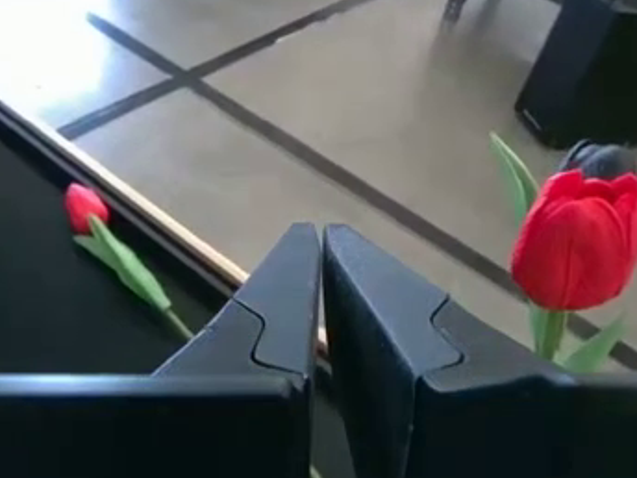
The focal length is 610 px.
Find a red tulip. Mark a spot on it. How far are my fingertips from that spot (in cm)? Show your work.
Where the fingertips would meet: pixel (332, 254), depth ~ 10.9 cm
Red tulip: pixel (580, 241), depth ~ 17.3 cm
Forward = object depth - fingertip depth = 17.3 - 10.9 = 6.4 cm
Right of the fingertips ~ 7.8 cm
Down from the fingertips ~ 0.8 cm
Total distance = sqrt(forward**2 + right**2 + down**2) = sqrt(6.4**2 + 7.8**2 + 0.8**2) = 10.1 cm
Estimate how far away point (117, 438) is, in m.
0.03
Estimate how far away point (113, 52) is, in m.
2.30
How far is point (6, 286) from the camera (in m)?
0.49
